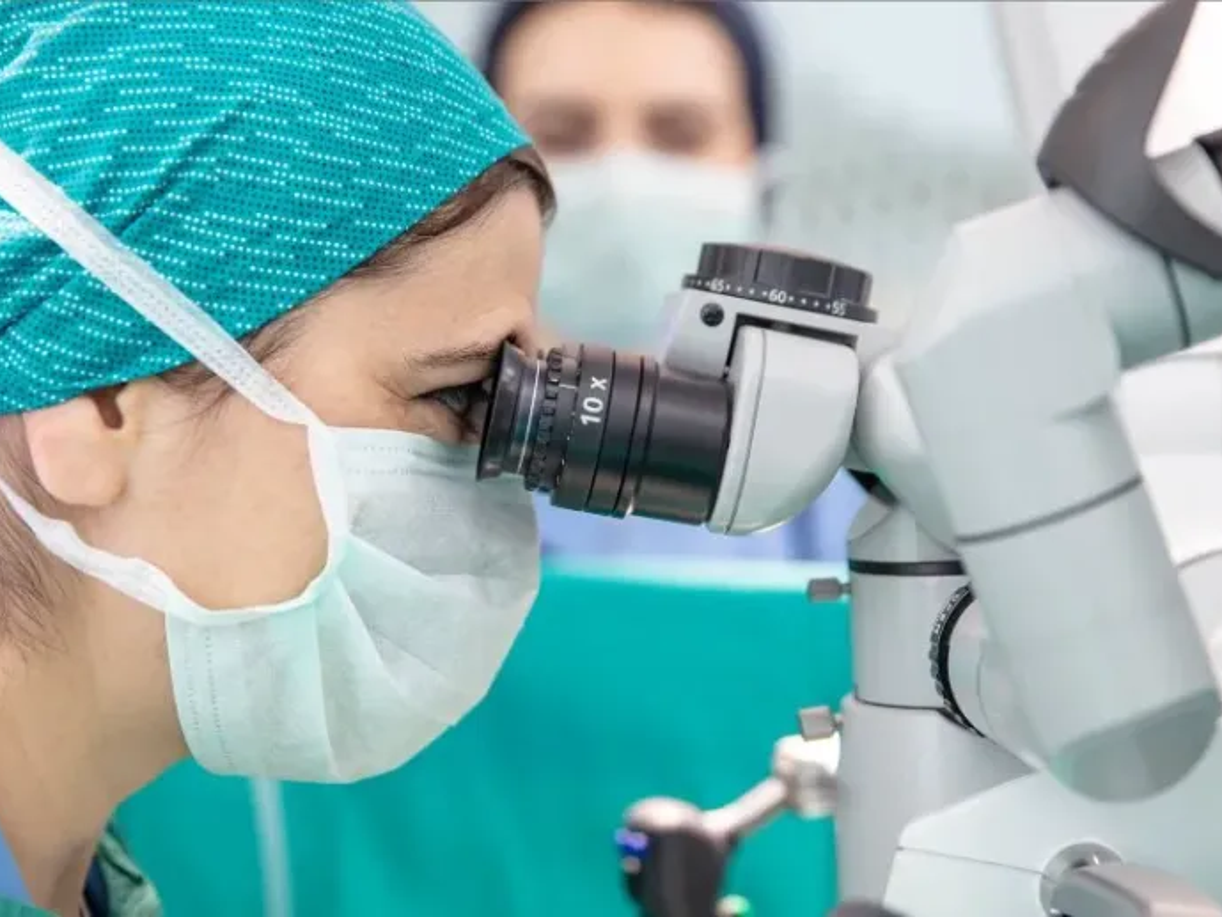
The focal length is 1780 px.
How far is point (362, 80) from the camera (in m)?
0.483
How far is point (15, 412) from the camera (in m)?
0.471
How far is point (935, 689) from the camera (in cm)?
46.4
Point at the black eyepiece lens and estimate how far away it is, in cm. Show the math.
Location: (607, 433)
Edge pixels: (488, 407), (724, 458)
Span in the image = sqrt((724 - 488)^2 + (458 - 407)^2) = 241 px
Real span ≈ 6.3 cm
Depth = focal length * real span / span in the image = 1780 * 6.3 / 241 = 46.5 cm
